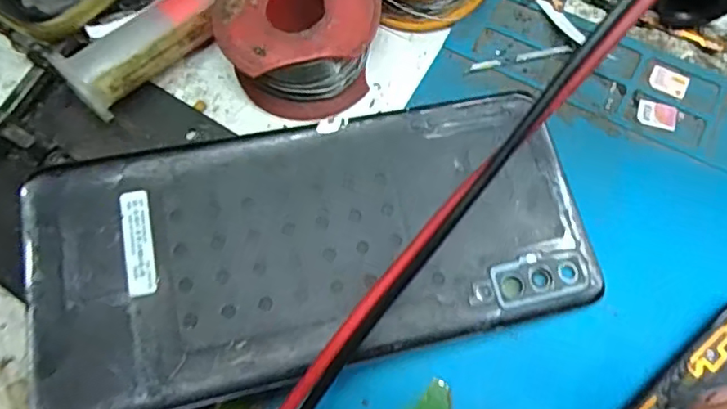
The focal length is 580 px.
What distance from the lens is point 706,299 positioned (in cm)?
16.8

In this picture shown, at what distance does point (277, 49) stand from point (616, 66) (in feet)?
0.37

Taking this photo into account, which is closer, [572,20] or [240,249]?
[240,249]

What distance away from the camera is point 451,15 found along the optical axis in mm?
201

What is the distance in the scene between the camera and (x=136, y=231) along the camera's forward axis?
16.6 centimetres

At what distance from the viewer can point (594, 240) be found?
174 millimetres

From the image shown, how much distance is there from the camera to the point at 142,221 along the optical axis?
16.8 centimetres

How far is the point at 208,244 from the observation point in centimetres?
16.6

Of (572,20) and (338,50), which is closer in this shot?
(338,50)

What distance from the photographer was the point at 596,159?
0.600ft

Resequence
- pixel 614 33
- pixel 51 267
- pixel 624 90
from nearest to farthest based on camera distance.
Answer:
pixel 614 33 < pixel 51 267 < pixel 624 90

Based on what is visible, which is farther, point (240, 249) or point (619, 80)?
point (619, 80)

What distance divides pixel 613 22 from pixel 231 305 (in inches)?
4.74

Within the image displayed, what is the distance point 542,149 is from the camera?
18.3 cm

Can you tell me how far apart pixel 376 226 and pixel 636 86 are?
0.335 ft

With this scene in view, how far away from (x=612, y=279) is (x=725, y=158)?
0.190 ft

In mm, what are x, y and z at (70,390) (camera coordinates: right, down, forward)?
(-73, 46, 150)

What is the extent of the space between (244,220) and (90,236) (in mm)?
40

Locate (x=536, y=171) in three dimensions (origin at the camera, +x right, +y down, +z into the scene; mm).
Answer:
(56, -11, 181)

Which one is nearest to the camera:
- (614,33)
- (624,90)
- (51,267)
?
(614,33)

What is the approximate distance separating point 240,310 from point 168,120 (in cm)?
7.4

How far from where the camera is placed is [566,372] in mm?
163

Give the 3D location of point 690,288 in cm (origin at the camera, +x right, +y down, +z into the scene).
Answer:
(10.0, 2.6, 16.9)
